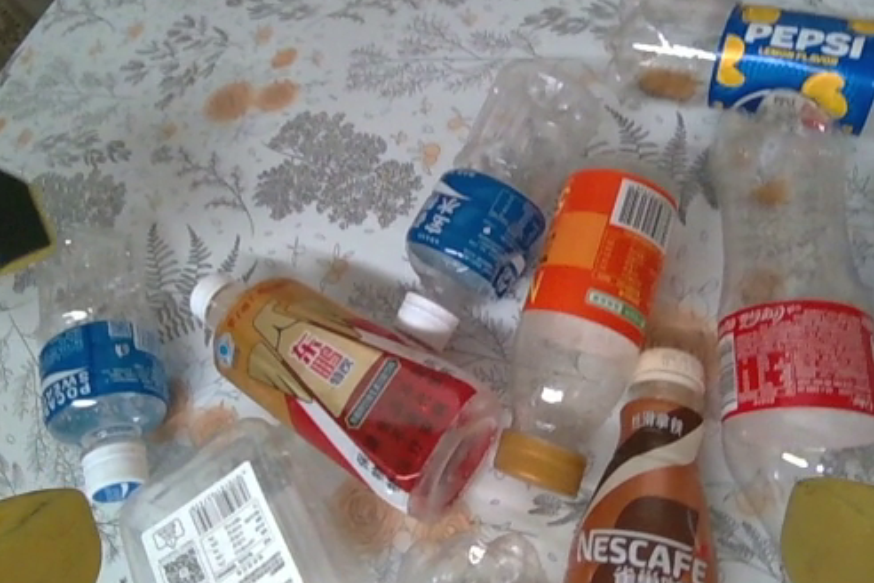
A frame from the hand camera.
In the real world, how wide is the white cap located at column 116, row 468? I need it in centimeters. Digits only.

3.1

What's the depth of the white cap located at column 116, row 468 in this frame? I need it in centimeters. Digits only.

35.2

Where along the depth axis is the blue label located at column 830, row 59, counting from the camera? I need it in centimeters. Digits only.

33.6

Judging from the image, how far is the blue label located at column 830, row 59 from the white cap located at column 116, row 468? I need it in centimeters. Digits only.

41.1

